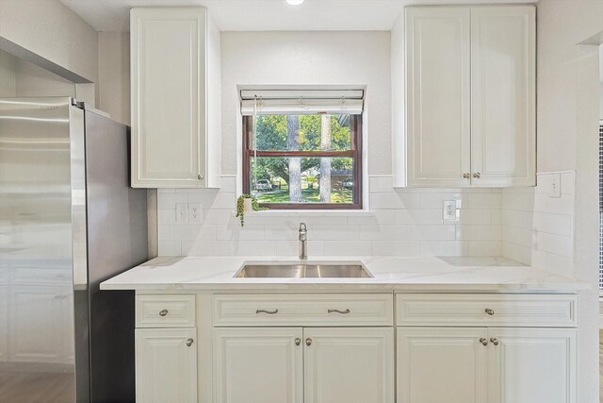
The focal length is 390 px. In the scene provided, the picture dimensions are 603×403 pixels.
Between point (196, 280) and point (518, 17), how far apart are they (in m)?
2.22

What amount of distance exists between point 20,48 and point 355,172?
1.99 m

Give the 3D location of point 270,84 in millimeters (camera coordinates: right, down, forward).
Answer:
(-197, -751, 2525)

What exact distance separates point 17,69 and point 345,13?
2.06m

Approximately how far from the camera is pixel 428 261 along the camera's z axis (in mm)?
2365

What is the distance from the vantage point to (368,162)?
254cm

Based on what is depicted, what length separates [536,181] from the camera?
2.17 m

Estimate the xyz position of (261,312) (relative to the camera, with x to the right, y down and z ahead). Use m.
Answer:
(-0.19, 0.53, 1.89)

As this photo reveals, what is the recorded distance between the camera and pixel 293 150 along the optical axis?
2.74m

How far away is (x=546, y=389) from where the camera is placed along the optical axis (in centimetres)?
187

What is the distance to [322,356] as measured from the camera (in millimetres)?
1884

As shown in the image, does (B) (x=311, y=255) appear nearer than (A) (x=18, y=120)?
No

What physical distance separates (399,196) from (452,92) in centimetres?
71

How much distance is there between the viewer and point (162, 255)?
2.54 metres

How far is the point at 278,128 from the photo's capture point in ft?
8.98

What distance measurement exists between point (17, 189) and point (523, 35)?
2625mm

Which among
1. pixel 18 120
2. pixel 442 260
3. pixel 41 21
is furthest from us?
pixel 442 260

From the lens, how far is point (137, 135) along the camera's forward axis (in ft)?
7.15

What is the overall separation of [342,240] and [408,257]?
0.43 meters

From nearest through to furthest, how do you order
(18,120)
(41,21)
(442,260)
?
(18,120) → (41,21) → (442,260)

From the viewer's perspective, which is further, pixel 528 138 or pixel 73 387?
pixel 528 138

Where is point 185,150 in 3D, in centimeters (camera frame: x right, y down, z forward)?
(-65, -28, 219)

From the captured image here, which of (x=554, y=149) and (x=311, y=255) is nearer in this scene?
(x=554, y=149)
